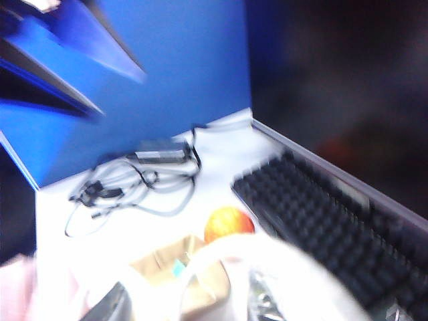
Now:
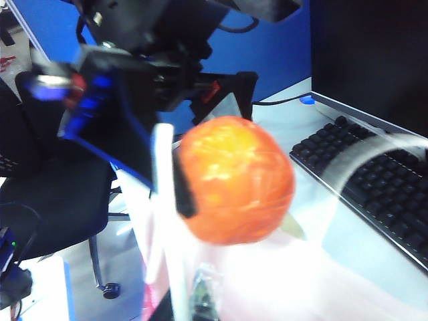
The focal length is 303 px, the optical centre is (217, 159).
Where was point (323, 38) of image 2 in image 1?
[261, 63]
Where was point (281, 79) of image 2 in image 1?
[236, 104]
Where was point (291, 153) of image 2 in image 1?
[233, 188]
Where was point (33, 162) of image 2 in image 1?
out of view
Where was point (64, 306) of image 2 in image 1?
out of view
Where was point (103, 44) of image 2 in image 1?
out of view
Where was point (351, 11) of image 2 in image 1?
[287, 36]
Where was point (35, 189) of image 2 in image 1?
out of view
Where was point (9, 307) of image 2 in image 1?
out of view
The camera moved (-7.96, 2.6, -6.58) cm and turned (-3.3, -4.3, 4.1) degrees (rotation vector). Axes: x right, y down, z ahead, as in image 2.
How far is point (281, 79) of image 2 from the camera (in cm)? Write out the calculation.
Same point in image 1: (236, 104)
Lens distortion: small
Corrected for the turn = (236, 104) rotated by (3.3, 4.3, -4.1) degrees = (255, 83)
Disparity in x = 255 - 281 = -26 px
Pixels from centre = 255 - 217 = 38 px
Depth = (focal length · move right - pixels from centre · move ahead) / disparity = (303 · (-7.96) - 38 · (-6.58)) / (-26) = (-2411.88 - (-250.04)) / (-26) = -2161.84 / (-26) = 83.1 cm
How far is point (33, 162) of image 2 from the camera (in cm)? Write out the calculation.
Same point in image 1: out of view, so can't triangulate
Depth by eye ≈ 128.7 cm
